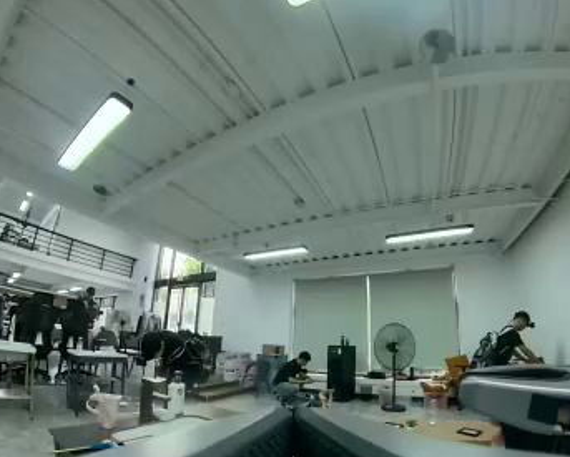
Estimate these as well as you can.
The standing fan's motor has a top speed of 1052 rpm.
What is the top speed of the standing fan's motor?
The standing fan's motor has a top speed of 1052 rpm.
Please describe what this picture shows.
A wide-angle view of a large, high-ceilinged workshop where several people are busy among tables and equipment, with long lights overhead.
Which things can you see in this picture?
There are people, tables, a standing fan, ceiling lights, large windows, a railing, a white mug-like object and various pieces of equipment.
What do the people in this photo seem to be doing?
Working in a workshop
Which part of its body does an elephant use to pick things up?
An elephant picks things up with its trunk.
Where along the depth axis is the spot @ (85, 439), counting from the camera in metres? A rough figure will do.
0.5
